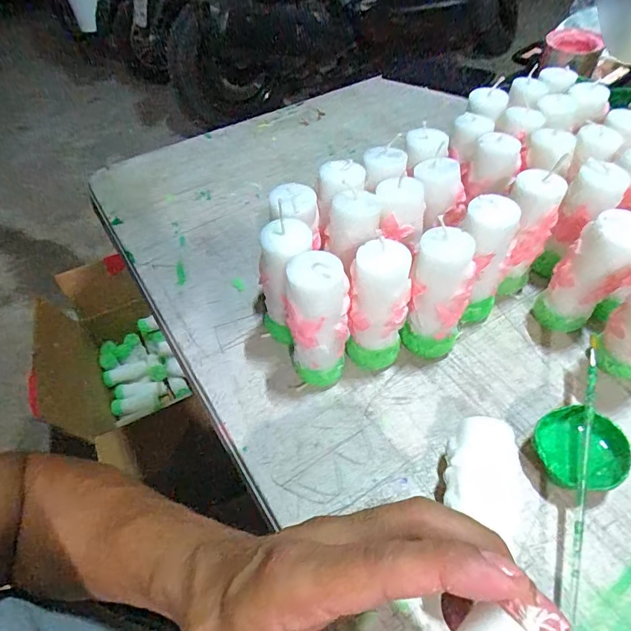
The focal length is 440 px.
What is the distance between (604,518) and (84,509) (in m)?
0.34

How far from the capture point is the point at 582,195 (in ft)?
1.16

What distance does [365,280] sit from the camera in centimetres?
29.8

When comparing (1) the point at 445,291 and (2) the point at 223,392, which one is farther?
(2) the point at 223,392

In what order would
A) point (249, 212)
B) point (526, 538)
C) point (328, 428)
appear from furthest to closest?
point (249, 212) → point (328, 428) → point (526, 538)

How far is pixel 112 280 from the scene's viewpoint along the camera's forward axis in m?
1.14

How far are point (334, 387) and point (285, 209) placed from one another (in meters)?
0.14

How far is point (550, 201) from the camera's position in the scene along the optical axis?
1.110 feet

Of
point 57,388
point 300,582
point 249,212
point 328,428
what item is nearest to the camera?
point 300,582

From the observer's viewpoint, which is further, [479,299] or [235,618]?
[479,299]

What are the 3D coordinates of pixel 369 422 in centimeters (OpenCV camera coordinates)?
(4.0, 7.9, 32.9)

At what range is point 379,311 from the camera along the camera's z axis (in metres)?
0.31

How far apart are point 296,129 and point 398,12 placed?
1824mm

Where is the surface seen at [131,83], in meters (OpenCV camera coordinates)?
(-0.197, -0.249, 0.474)

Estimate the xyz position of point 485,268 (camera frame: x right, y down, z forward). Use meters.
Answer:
(0.128, -0.036, 0.335)

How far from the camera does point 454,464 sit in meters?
0.28

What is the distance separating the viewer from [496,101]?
426 millimetres

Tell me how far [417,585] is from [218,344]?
0.27 m

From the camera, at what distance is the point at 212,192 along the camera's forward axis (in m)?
0.53

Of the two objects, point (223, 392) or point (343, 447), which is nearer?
point (343, 447)

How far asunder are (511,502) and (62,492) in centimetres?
29.6

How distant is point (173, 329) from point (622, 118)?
1.479 ft

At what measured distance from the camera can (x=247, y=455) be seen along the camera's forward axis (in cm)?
32.1
